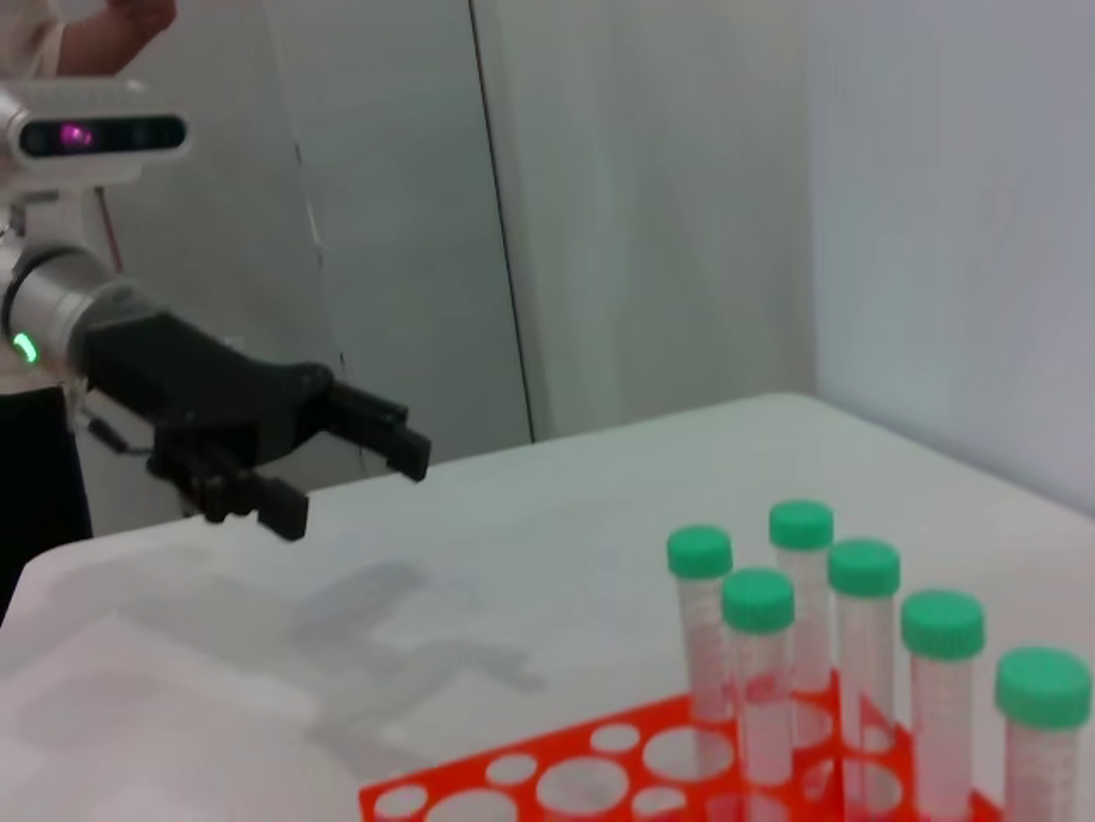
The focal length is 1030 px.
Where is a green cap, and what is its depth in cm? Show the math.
Position in the image: (1044, 685)
Endpoints: (1043, 649), (1043, 730)
Apparent size = 730 - 649 = 81 px
Actual size ≈ 2.1 cm
Distance = focal length * actual size / apparent size = 1030 * 2.1 / 81 = 26.7 cm
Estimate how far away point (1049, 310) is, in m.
0.609
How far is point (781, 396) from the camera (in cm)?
87.7
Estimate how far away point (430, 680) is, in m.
0.518
